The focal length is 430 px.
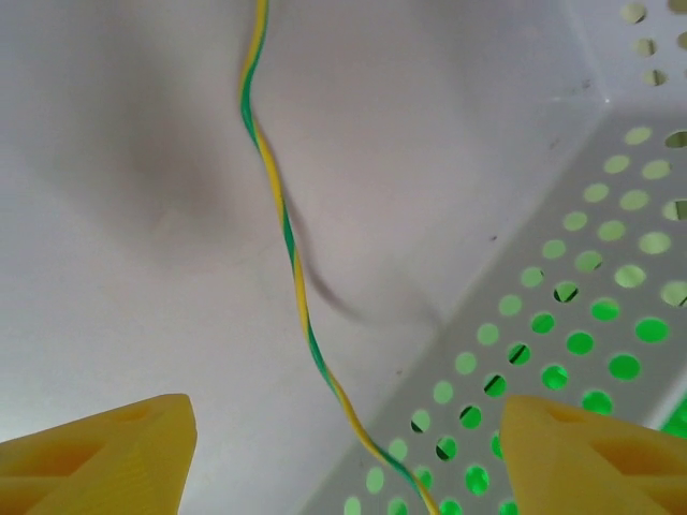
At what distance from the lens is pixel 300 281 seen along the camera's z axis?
144 millimetres

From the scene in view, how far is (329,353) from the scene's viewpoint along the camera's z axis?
0.161 metres

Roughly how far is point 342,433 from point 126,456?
121mm

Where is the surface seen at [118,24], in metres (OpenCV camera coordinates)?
(-0.054, -0.057, 0.101)

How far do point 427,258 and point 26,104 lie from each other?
133 mm

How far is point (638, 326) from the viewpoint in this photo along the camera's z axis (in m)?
0.137

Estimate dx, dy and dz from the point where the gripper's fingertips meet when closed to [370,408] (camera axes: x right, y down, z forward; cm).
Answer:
(1.1, 2.8, 8.4)

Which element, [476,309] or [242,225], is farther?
[476,309]

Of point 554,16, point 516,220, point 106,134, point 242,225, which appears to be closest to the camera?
point 106,134

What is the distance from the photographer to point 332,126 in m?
0.133

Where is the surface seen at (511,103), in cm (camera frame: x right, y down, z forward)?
(6.5, -6.0, 16.1)

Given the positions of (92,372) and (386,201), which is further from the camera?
(386,201)

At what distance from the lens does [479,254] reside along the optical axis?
178 millimetres

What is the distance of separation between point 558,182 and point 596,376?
8.4 cm

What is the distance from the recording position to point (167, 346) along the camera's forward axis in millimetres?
133

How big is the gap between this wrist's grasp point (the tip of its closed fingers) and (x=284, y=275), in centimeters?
6.0

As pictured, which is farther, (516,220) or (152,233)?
(516,220)

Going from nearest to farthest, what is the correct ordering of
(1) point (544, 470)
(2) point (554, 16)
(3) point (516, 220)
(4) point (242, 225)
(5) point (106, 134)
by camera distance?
(1) point (544, 470), (5) point (106, 134), (4) point (242, 225), (2) point (554, 16), (3) point (516, 220)

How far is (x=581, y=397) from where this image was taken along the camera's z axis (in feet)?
0.449

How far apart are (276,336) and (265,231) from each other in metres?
0.038

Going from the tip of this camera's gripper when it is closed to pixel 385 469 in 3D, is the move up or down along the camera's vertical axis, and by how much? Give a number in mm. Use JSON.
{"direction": "down", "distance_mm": 49}

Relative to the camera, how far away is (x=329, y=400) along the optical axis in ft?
0.551

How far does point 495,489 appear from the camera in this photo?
139 mm

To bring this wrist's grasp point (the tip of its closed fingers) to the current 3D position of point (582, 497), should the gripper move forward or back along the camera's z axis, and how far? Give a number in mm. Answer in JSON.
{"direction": "back", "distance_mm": 29}

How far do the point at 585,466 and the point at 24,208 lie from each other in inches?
5.14

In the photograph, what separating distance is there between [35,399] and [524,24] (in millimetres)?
200

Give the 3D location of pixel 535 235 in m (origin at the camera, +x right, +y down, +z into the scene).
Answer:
(0.081, -0.010, 0.177)
